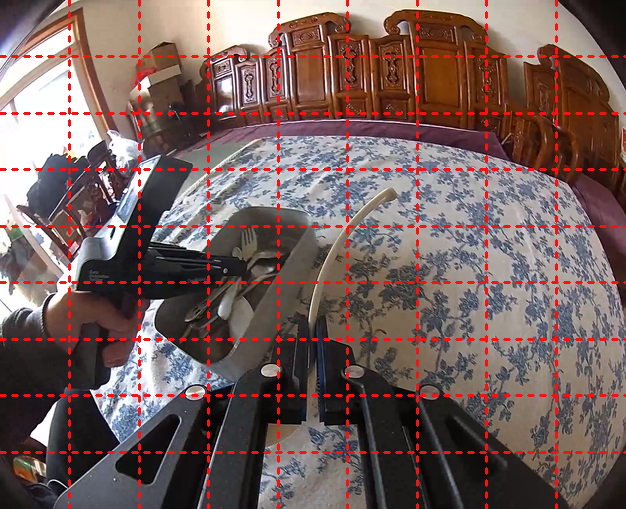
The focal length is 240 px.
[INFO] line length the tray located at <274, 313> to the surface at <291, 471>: 16 cm
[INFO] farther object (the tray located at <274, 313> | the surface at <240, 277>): the surface at <240, 277>
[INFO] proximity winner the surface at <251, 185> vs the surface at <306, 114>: the surface at <251, 185>
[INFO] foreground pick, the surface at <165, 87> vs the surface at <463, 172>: the surface at <463, 172>
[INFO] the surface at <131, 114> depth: 124 cm
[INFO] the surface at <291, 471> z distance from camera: 15 cm
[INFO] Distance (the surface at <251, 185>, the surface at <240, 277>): 29 cm
